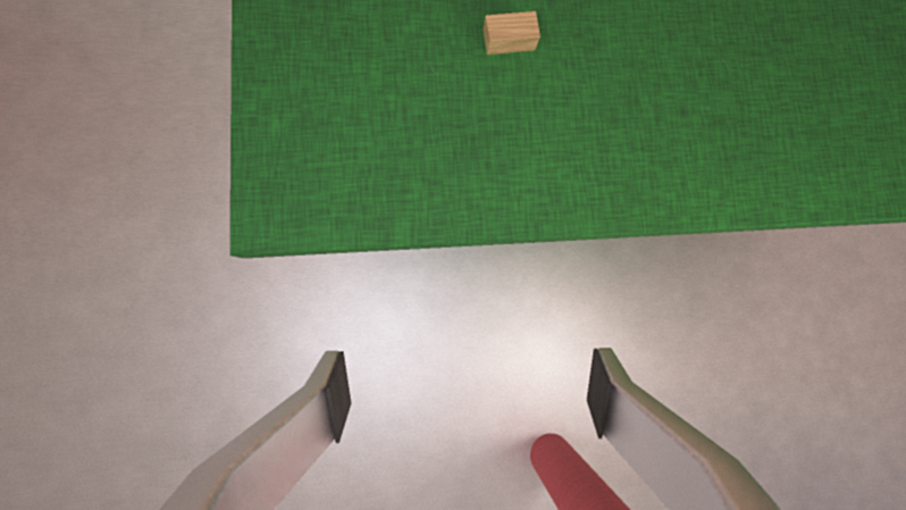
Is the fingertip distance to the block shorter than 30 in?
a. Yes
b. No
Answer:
a. Yes
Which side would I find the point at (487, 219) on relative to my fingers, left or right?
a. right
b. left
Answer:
a. right
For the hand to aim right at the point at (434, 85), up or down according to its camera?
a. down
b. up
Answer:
b. up
